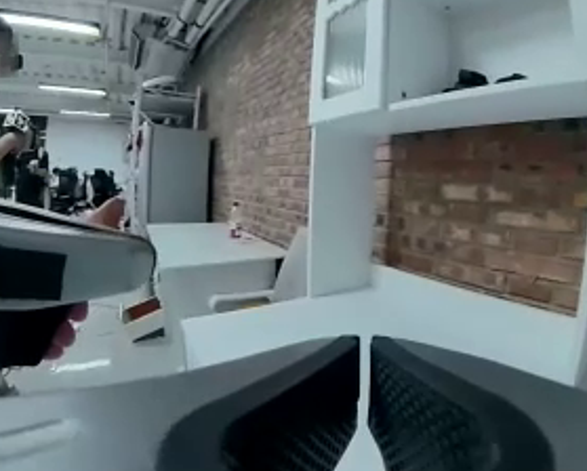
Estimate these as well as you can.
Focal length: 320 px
farther item, the spot at (444, 152) vs the spot at (297, 51): spot at (297, 51)
straight-line distance the spot at (106, 133) to the spot at (152, 194) (m): 2.8
closer to camera (the spot at (106, 133) vs the spot at (240, 299)): spot at (240, 299)
